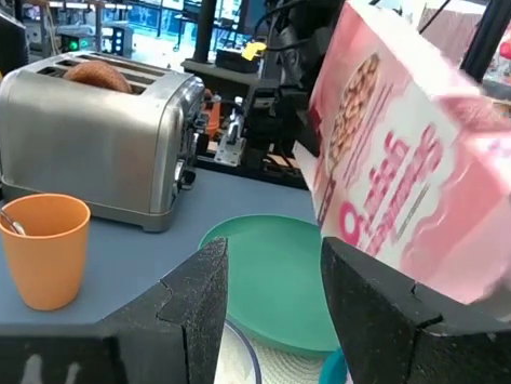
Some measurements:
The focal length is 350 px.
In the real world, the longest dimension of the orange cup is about 116 mm.
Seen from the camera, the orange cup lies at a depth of 317 mm.
